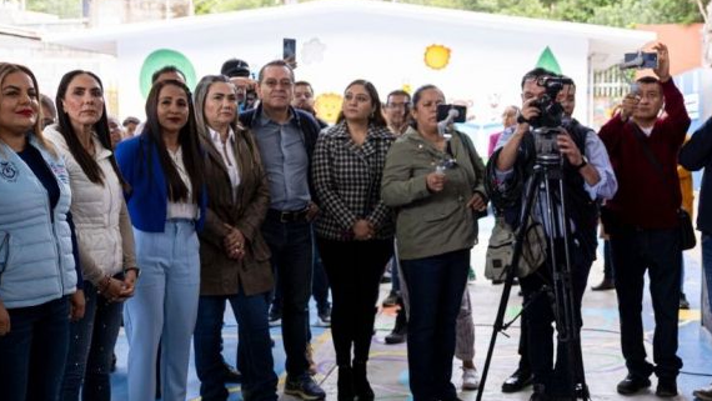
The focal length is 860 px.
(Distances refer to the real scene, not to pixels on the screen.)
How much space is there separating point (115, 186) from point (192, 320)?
2.66 ft

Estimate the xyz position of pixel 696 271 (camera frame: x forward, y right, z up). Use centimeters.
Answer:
(916, 371, -78)

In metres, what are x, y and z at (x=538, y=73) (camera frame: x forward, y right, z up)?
(4.71, 1.02, 0.71)

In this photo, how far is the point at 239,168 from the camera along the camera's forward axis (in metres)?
4.68

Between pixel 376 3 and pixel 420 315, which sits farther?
pixel 376 3

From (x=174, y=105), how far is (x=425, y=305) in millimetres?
1682

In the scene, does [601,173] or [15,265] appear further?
[601,173]

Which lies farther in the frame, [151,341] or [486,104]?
[486,104]

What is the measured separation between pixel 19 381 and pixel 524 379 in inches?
124

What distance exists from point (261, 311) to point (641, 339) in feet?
7.53

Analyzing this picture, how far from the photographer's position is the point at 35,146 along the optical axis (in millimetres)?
3335

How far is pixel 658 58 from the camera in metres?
4.77

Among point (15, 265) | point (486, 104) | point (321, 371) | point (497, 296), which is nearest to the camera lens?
point (15, 265)

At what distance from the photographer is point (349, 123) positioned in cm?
504

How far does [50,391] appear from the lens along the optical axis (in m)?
3.40

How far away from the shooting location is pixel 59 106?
3.77 m

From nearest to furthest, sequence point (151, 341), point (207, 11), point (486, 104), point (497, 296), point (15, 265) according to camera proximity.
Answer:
point (15, 265) < point (151, 341) < point (497, 296) < point (486, 104) < point (207, 11)

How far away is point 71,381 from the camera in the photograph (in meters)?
3.73

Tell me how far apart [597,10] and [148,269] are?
30540 millimetres

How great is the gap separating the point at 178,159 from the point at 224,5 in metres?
45.7

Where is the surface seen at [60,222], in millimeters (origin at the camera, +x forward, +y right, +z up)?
(3367, -1110, -83)

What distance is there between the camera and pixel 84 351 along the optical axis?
12.3ft

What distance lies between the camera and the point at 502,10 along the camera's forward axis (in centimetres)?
3675
